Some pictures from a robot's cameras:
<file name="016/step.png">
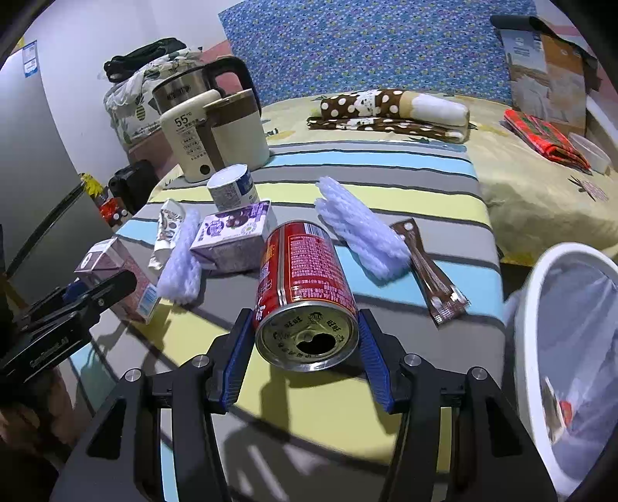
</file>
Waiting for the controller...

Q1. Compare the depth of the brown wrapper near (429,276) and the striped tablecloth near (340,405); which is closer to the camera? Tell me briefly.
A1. The closer one is the striped tablecloth.

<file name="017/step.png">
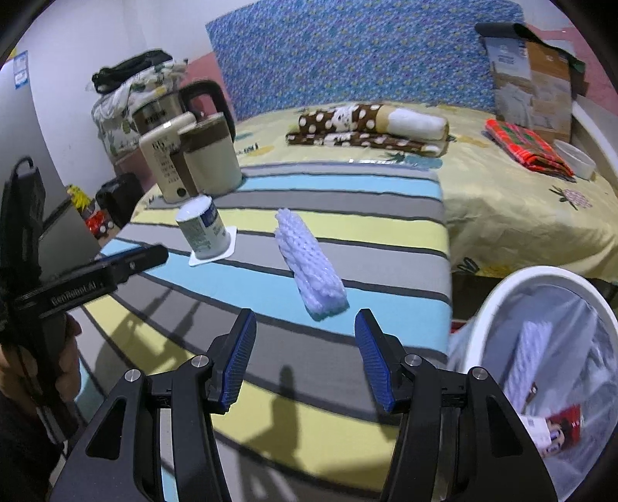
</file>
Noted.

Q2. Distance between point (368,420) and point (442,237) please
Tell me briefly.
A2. Somewhere around 19.0 cm.

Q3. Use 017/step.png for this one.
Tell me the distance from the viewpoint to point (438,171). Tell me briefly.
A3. That's 45.5 cm.

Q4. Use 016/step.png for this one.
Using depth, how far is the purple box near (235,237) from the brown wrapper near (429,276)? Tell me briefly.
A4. Best guess: 15.0 cm.

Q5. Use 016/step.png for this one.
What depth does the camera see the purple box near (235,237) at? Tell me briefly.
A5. About 18.7 cm from the camera.

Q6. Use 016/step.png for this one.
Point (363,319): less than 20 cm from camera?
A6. yep

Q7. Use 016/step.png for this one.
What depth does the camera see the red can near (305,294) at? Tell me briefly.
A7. Maybe 10.4 cm.

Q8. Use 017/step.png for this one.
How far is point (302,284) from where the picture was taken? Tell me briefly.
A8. 19.1 cm.

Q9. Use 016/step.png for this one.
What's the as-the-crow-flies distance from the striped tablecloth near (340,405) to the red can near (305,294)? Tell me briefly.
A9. That's roughly 7.0 cm.

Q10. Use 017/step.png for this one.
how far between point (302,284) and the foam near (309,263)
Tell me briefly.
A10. Roughly 1.9 cm.

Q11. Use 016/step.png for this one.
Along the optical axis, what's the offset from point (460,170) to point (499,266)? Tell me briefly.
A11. Approximately -9.9 cm.

